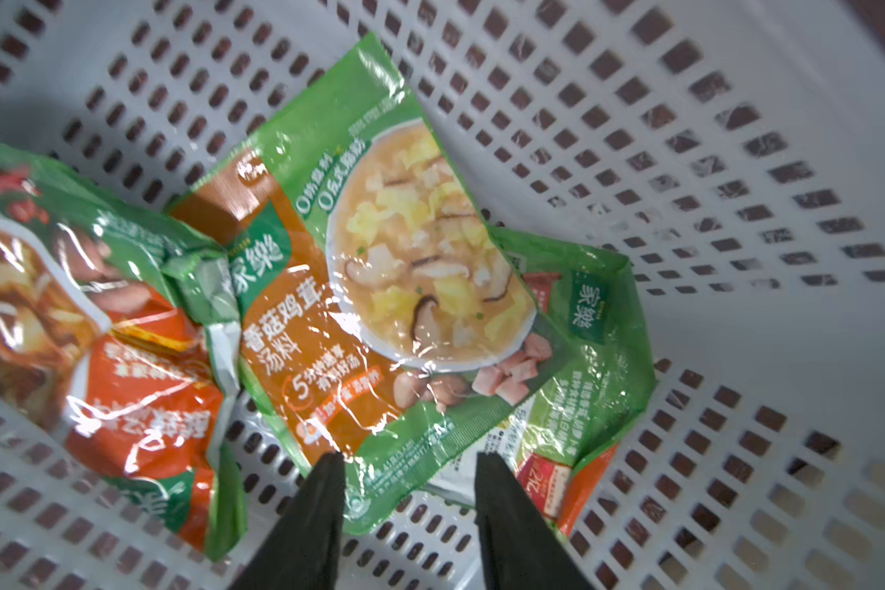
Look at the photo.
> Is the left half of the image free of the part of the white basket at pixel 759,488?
yes
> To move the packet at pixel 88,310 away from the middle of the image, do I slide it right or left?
left
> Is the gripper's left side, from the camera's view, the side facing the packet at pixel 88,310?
yes
